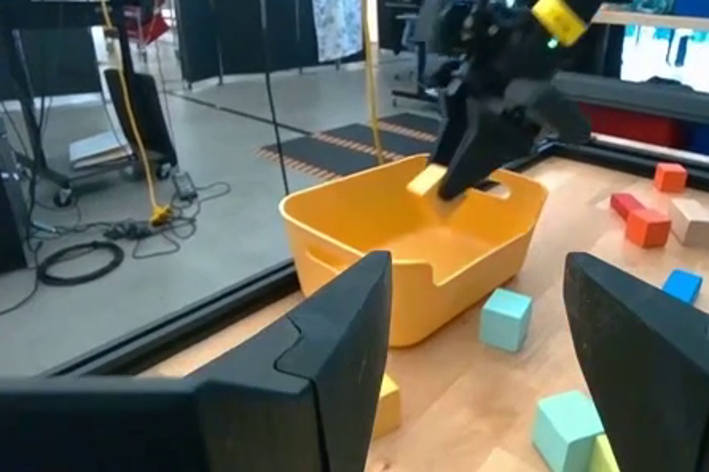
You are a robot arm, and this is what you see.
the light-blue cube seen at <505, 322> grip opening: 0.033 metres
farther from camera (the light blue cube seen at <682, 278> vs the orange cube seen at <646, 233>): the orange cube
depth at the light-blue cube seen at <505, 322>: 0.360 metres
the yellow tray distance to camera: 0.496 metres
